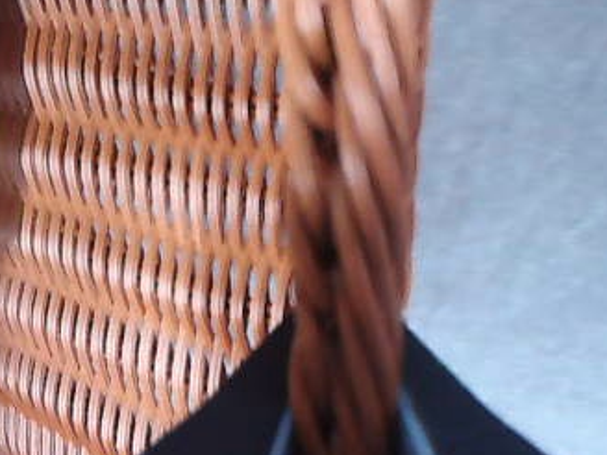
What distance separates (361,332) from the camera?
9.6cm

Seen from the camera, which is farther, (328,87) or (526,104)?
(526,104)

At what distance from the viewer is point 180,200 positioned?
0.190 m

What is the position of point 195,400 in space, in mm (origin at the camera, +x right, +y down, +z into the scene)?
(-25, 40, 197)

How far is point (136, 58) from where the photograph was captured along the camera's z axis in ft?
0.624

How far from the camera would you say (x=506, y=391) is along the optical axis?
0.334 m

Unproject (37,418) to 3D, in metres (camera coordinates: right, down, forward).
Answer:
(-0.072, 0.052, 0.237)

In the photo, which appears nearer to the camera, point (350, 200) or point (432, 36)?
point (350, 200)

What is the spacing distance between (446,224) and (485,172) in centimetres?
2.6

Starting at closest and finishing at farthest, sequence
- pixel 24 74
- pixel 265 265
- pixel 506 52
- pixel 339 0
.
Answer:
pixel 339 0 < pixel 265 265 < pixel 24 74 < pixel 506 52

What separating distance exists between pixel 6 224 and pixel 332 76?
0.541 ft

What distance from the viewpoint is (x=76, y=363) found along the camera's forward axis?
0.222 m

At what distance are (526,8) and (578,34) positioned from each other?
2.2 cm

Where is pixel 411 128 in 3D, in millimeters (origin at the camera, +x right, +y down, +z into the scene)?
(12, -11, 91)

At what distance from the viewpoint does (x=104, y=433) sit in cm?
21.8

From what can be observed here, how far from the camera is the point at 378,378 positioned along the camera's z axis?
97 millimetres

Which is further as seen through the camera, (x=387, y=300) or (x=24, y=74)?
(x=24, y=74)

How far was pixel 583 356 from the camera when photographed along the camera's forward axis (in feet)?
1.063

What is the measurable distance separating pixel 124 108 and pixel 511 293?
0.189 meters

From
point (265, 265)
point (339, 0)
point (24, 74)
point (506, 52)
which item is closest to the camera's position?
point (339, 0)

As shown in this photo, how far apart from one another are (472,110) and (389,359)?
9.34 inches

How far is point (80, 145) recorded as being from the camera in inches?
8.15

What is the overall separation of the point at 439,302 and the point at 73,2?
19.4 centimetres
